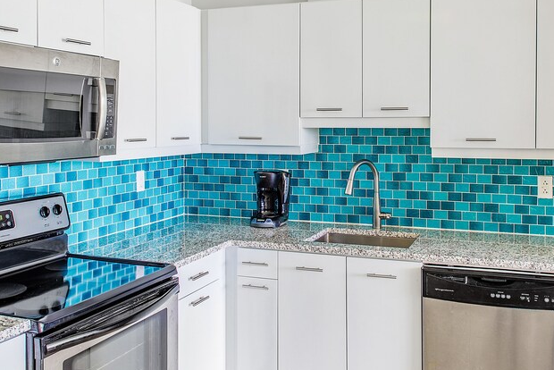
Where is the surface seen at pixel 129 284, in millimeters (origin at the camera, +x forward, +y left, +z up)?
(2306, 544, -367)

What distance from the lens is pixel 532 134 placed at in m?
2.88

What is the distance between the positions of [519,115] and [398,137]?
0.71m

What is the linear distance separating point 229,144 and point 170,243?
0.70 meters

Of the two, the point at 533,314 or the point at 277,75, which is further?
the point at 277,75

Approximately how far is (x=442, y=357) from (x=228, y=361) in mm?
1094

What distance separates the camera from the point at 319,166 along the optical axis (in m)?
3.61

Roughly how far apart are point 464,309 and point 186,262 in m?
1.23

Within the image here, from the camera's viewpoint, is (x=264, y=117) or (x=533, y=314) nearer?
(x=533, y=314)

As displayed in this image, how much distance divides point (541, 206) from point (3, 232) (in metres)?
2.54

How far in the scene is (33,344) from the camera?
189cm

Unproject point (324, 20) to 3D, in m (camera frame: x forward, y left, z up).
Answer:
(3.23, -0.25, 0.86)

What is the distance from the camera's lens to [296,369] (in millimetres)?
3069

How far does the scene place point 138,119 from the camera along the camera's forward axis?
2.96m

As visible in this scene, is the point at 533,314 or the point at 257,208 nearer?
the point at 533,314

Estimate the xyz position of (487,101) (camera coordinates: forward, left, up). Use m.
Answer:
(2.95, -1.01, 0.40)

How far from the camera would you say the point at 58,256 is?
276cm

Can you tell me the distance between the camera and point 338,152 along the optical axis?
11.7 feet

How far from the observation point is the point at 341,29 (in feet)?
10.5

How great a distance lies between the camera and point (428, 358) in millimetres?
2787

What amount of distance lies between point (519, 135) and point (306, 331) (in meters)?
1.38
